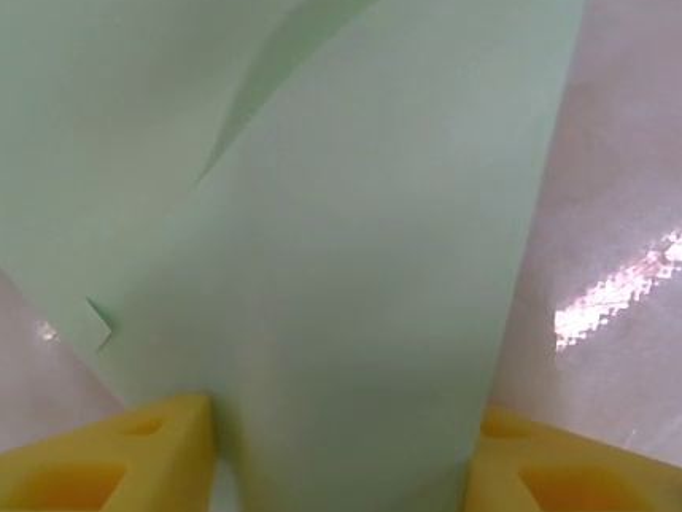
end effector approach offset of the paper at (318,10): 0.7in
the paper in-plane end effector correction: 0.0in to the left and 2.3in up
